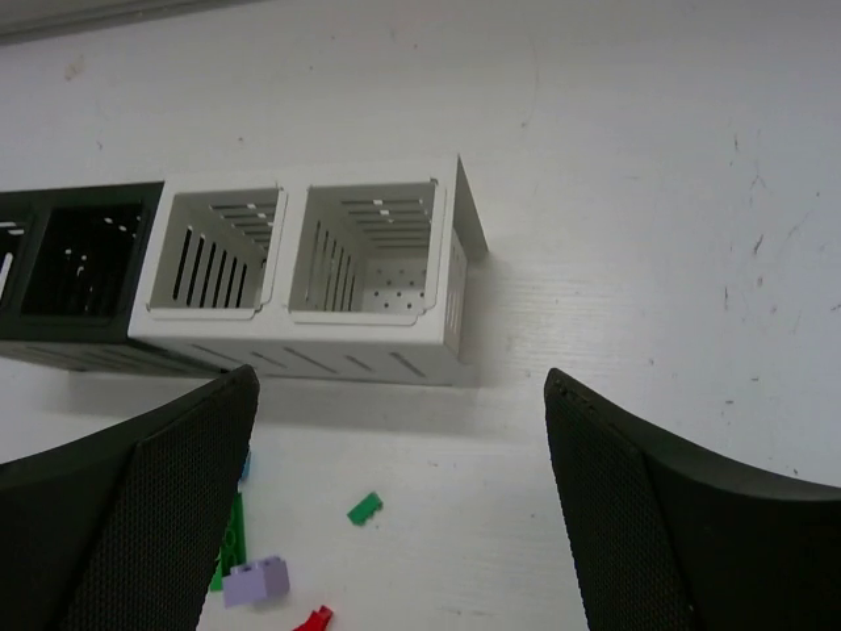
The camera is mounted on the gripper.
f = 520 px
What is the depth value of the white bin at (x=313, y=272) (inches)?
11.9
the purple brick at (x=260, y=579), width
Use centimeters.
2.4
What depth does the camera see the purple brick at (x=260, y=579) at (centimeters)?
33.8
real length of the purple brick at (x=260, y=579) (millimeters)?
41
